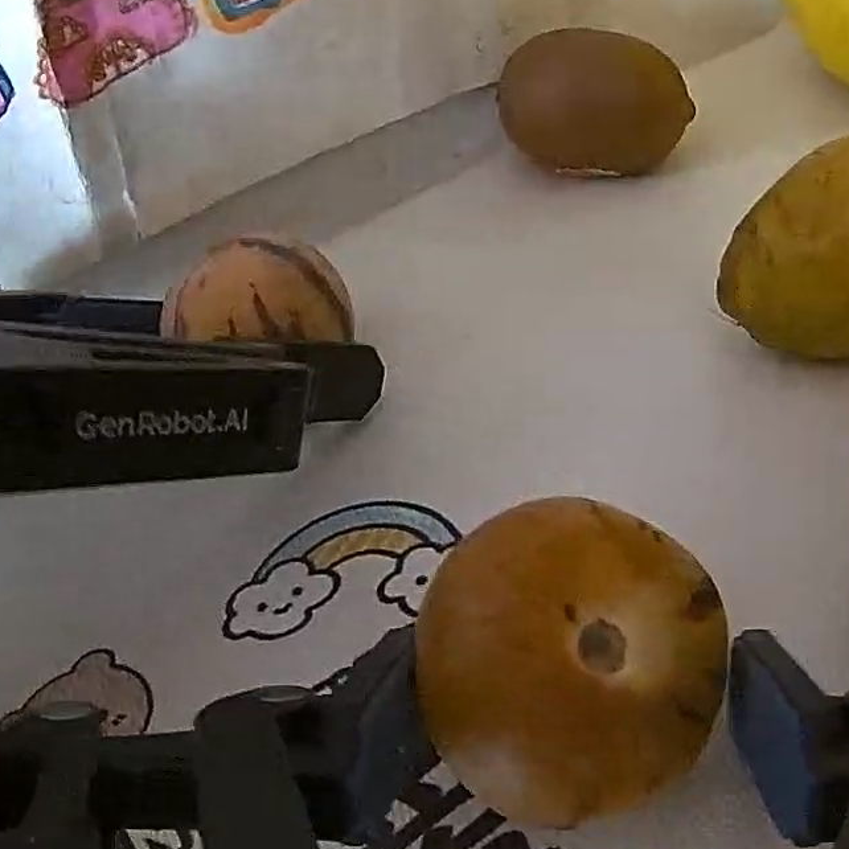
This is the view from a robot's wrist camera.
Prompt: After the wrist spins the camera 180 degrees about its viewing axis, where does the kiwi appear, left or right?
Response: left

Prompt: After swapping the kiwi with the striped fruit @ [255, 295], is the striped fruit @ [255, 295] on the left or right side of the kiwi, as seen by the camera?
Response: right

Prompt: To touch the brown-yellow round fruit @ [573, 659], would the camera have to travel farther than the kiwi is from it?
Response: no

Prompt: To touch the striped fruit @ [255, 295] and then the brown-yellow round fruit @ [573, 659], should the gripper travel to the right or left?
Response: right

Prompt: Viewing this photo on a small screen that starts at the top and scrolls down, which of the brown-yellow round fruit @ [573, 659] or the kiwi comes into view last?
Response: the brown-yellow round fruit

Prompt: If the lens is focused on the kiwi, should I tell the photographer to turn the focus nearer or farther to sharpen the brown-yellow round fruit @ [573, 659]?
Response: nearer

